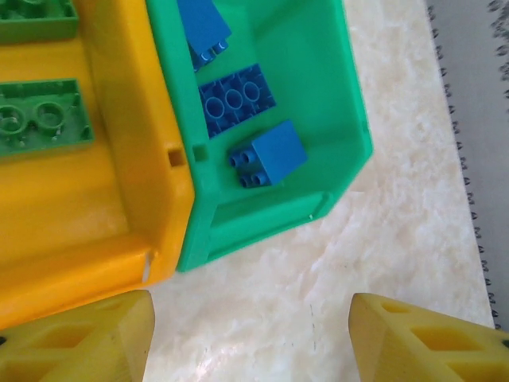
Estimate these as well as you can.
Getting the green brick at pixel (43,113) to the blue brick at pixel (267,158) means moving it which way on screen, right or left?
Right

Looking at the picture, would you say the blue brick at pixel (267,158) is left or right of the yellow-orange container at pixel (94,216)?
Right

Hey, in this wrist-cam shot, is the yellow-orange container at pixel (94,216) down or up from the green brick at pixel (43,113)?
Down

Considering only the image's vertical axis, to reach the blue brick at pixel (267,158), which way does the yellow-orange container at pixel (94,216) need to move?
Up

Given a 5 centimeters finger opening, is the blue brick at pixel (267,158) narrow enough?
Yep

